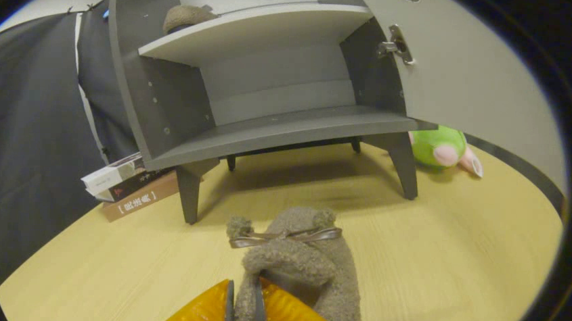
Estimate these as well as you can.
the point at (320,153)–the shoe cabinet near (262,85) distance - 233 mm
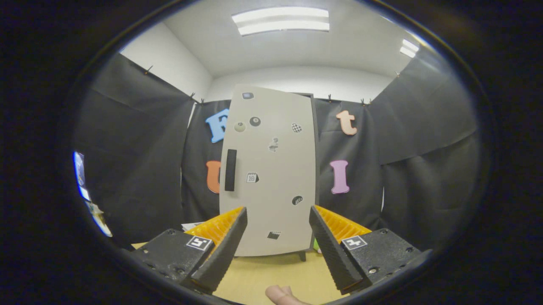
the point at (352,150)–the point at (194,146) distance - 1471 mm
